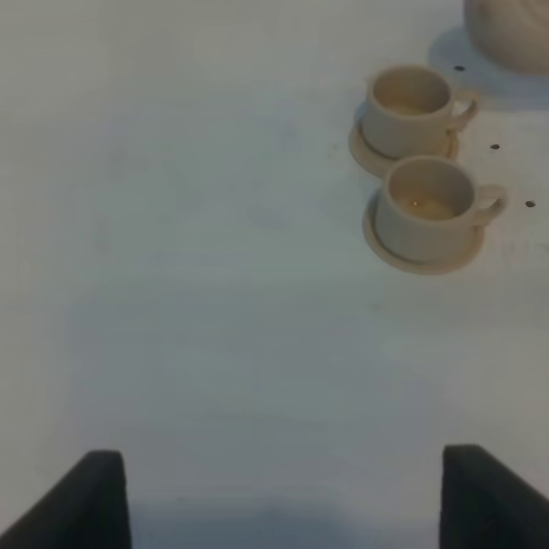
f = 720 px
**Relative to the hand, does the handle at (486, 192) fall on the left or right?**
Right.

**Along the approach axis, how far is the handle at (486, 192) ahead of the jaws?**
Roughly 0.293 m.

